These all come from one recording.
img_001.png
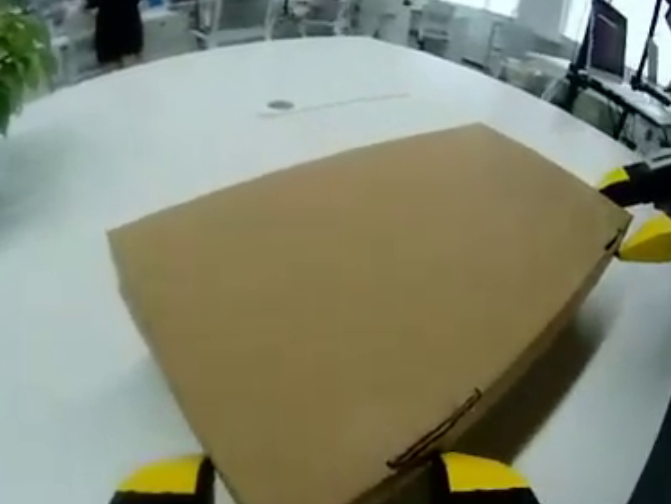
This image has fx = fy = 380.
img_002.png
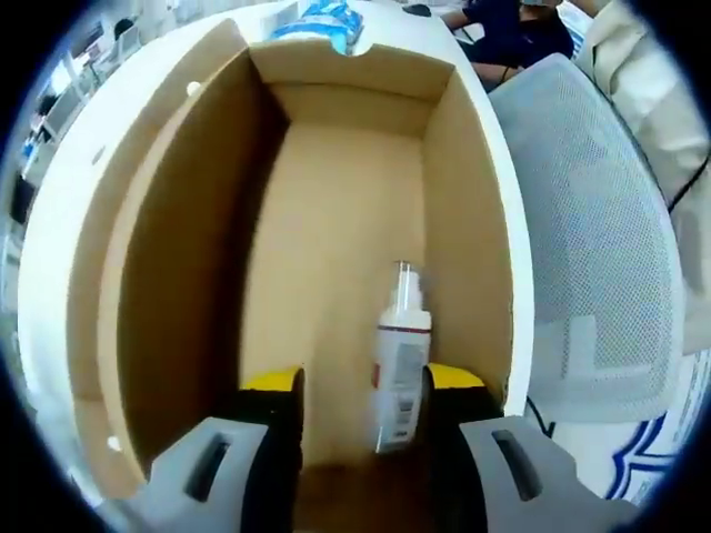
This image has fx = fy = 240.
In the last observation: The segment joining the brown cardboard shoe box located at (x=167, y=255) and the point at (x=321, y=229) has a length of 10.4cm.
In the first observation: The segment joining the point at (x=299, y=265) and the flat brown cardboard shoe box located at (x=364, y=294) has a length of 2.7cm.
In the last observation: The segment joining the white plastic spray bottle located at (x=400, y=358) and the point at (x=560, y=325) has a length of 18.9cm.
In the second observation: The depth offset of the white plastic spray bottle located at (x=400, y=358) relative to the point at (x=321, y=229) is -4.1cm.
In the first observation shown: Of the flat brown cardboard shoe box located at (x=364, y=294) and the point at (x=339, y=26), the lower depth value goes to the flat brown cardboard shoe box located at (x=364, y=294).
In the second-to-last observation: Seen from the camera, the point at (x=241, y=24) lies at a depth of 232.3cm.
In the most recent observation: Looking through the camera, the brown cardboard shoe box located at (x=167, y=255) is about 8.4cm away.
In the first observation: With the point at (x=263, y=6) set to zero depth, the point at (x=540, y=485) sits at -213.0cm.
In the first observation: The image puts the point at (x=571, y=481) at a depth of 16.3cm.
